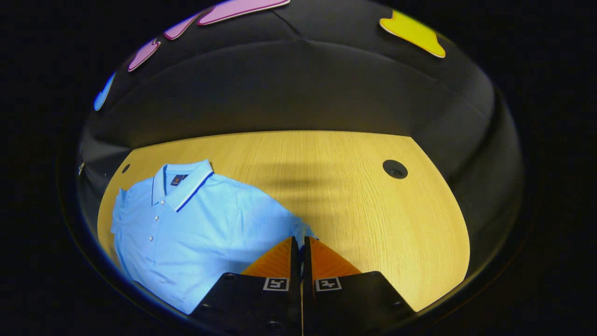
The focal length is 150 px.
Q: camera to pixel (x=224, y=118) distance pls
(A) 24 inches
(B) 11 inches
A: B
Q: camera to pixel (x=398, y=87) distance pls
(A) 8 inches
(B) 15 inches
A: A
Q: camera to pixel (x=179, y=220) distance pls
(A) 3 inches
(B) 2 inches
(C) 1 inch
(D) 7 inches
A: D
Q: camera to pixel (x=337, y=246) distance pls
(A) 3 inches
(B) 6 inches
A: B
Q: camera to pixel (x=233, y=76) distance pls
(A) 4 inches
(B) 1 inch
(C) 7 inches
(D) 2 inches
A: C
